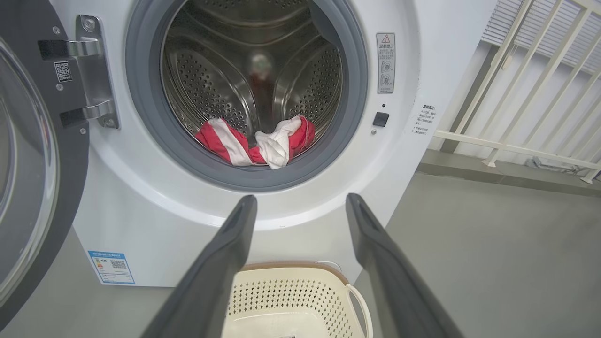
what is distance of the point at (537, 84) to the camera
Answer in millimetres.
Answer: 1182 millimetres
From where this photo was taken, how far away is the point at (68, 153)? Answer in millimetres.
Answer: 259 millimetres
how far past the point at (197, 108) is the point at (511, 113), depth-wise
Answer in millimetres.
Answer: 878 millimetres
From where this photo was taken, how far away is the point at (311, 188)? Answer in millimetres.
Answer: 428 millimetres
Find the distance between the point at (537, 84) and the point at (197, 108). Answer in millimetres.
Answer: 1736 millimetres
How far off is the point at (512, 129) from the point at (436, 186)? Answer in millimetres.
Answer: 625 millimetres
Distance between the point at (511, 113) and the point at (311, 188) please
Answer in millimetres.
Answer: 1574 millimetres
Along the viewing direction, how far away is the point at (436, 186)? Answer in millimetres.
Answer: 1219 millimetres
